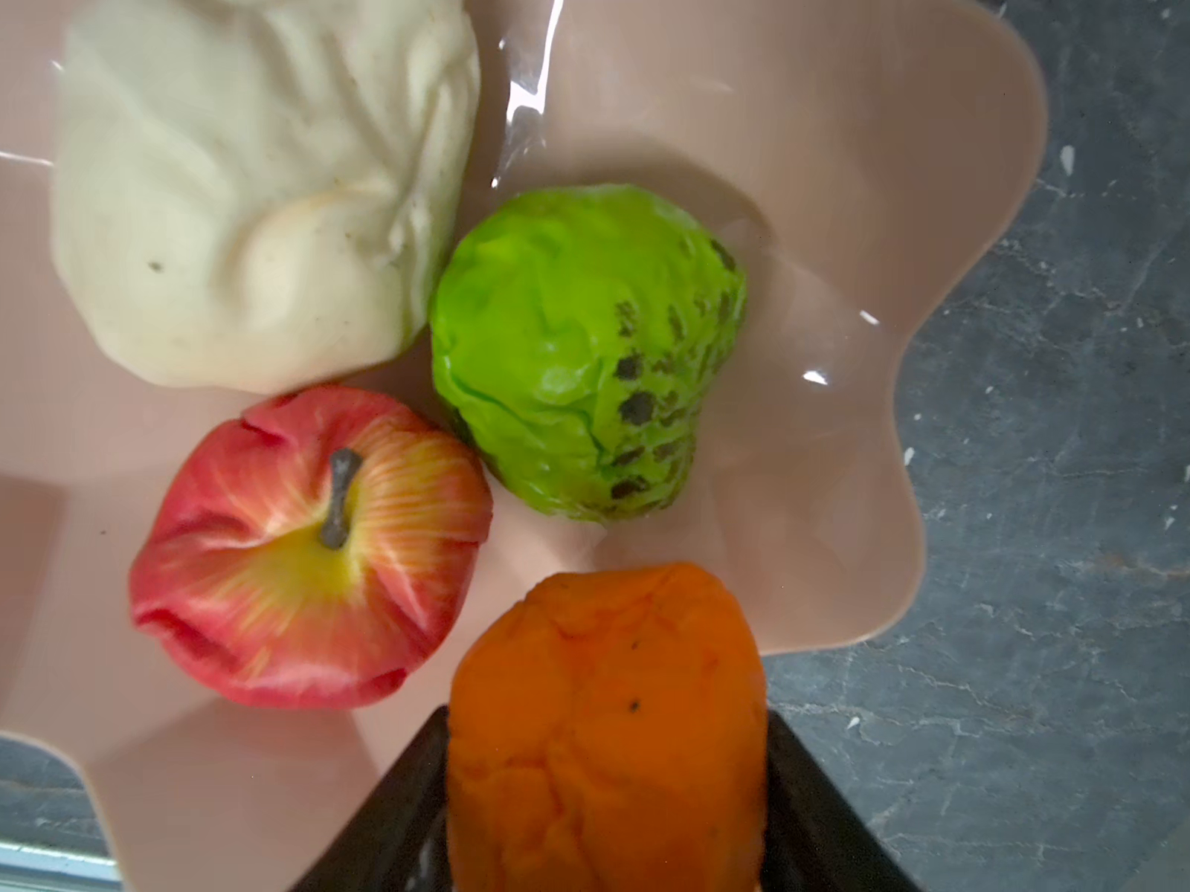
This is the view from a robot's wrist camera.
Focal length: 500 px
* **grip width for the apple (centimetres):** 6
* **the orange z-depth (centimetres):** 7
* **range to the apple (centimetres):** 9
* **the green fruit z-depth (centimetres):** 8
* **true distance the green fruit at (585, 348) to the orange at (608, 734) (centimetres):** 6
